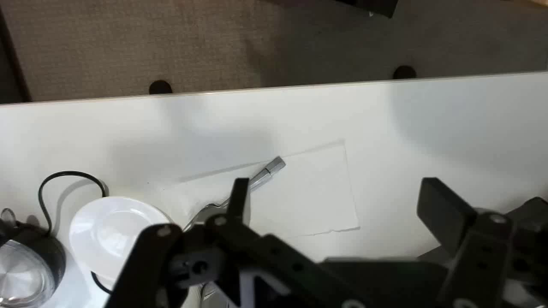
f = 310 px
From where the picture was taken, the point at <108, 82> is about 123cm away.
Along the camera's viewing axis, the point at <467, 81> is 47cm out.
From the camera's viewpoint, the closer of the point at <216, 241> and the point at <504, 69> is the point at <216, 241>.
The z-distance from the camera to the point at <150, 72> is 122cm.
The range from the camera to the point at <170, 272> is 10cm.
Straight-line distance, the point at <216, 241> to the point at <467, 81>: 49cm.
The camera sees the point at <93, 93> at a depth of 125cm.
